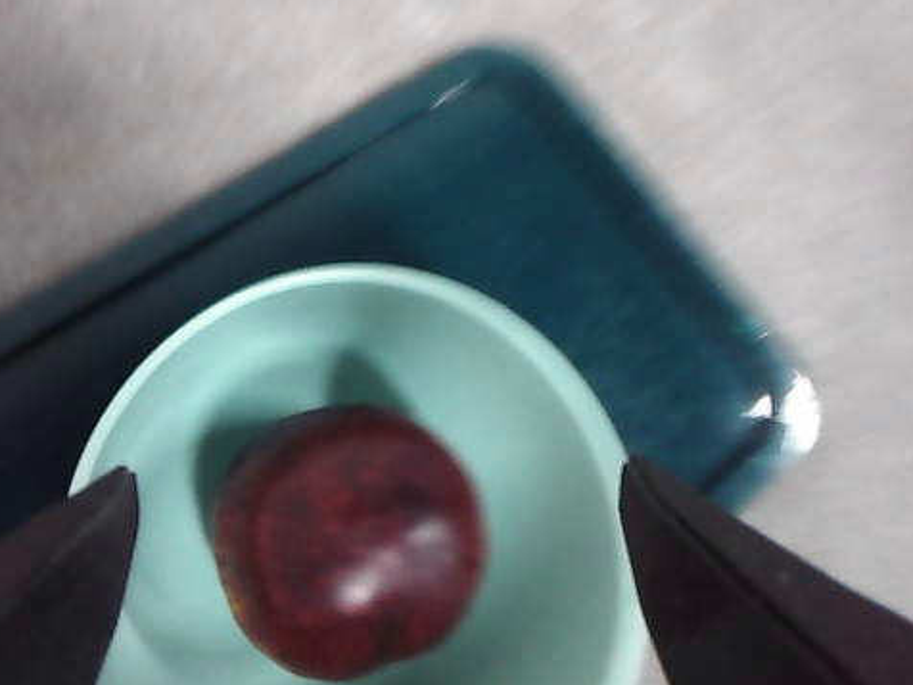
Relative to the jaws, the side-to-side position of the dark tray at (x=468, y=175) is 2.6 cm to the right.
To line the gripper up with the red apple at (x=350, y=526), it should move 0.8 cm to the left and 4.8 cm down.
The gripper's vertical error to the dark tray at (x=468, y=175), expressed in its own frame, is 0.5 cm up.
